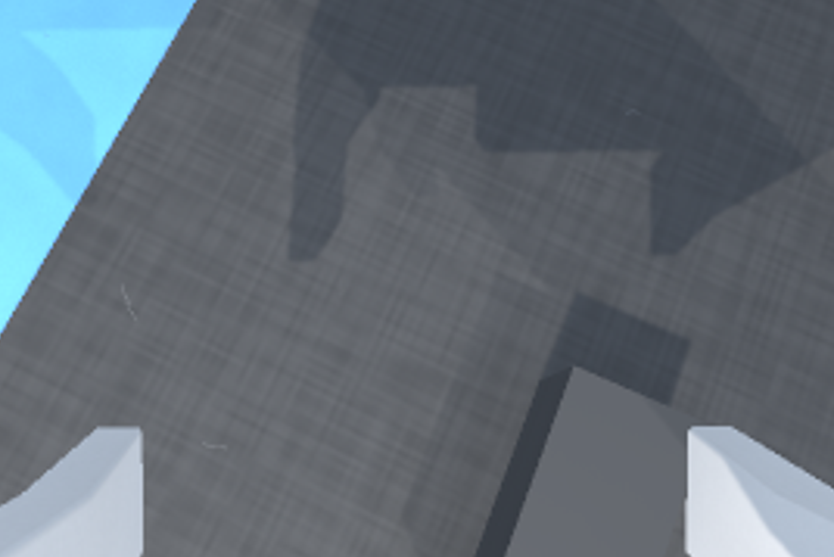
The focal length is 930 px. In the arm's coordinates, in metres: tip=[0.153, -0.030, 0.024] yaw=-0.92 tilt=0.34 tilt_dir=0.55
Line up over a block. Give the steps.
Block: at (577, 542)
Where the gripper would land: (374, 486)
Error right in the image ≈ 0.043 m
Error up in the image ≈ -0.011 m
Image right, in the arm's axes = (cos(yaw), sin(yaw)) = (cos(-0.92), sin(-0.92)) = (0.606, -0.796)
Image up, in the arm's axes = (-sin(yaw), cos(yaw)) = (0.796, 0.606)
Move = error right × image right + error up × image up = 0.043 × (0.606, -0.796) + (-0.011) × (0.796, 0.606) = (0.017, -0.041) m
Target = tip + move = (0.153, -0.030) + (0.017, -0.041) = (0.170, -0.071) m
Distance to move = √(0.017² + (-0.041)²) = 0.044 m
Lined up to begin with (within 0.02 m)? 0.044 ≥ 0.02, so no
